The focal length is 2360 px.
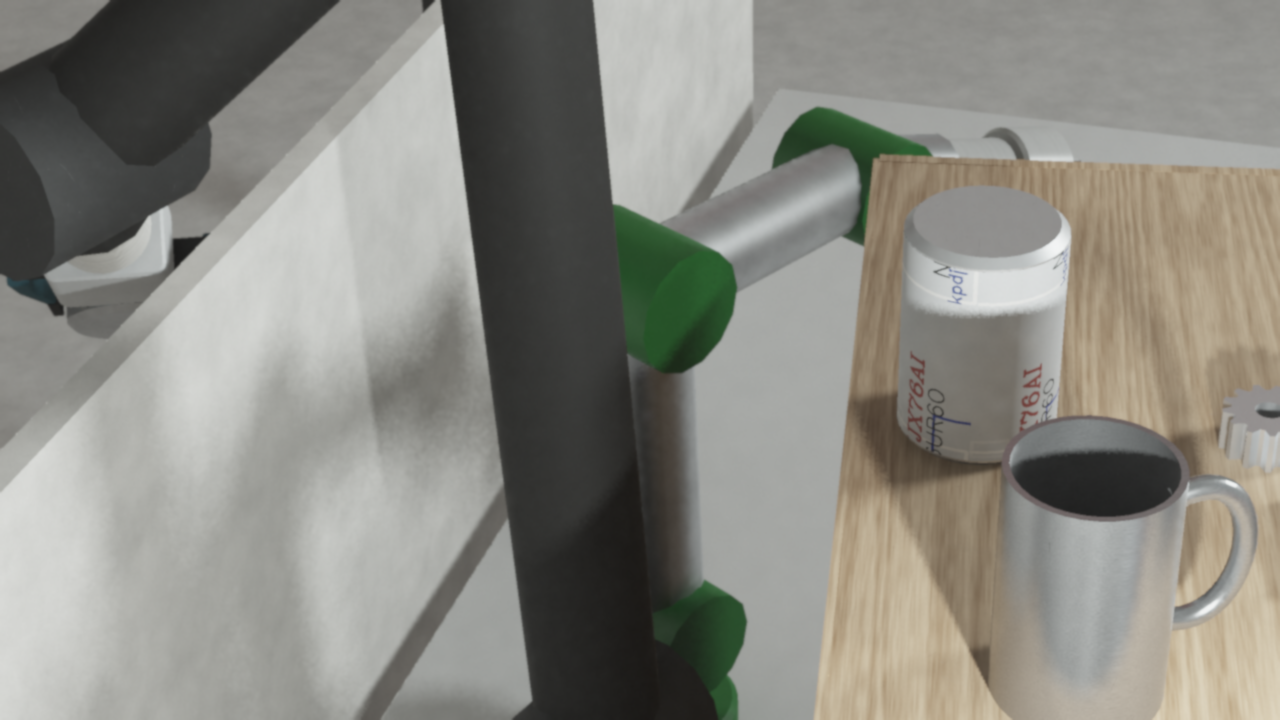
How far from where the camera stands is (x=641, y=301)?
4.442ft

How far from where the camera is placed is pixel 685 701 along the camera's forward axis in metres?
1.416

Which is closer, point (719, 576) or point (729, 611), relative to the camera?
point (729, 611)

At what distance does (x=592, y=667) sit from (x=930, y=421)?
13.73 inches

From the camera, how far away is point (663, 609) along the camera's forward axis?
59.25 inches

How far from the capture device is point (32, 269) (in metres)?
1.187

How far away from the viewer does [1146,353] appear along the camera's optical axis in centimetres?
116.1

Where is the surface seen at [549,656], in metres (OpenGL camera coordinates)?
(-0.052, -0.170, -1.355)

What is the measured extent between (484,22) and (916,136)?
544mm

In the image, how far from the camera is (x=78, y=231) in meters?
1.175

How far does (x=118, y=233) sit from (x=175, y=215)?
109.35 inches

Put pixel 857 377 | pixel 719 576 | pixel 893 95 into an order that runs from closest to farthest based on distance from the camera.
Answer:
1. pixel 857 377
2. pixel 719 576
3. pixel 893 95

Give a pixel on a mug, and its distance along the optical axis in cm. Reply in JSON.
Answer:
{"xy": [1098, 573], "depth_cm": 88.0}

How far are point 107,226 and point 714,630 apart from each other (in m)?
0.516

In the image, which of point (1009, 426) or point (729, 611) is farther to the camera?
point (729, 611)

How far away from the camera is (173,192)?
1230 mm

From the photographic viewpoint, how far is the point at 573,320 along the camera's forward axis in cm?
123.8

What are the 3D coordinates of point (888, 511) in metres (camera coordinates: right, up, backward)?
(0.111, -0.068, -1.057)
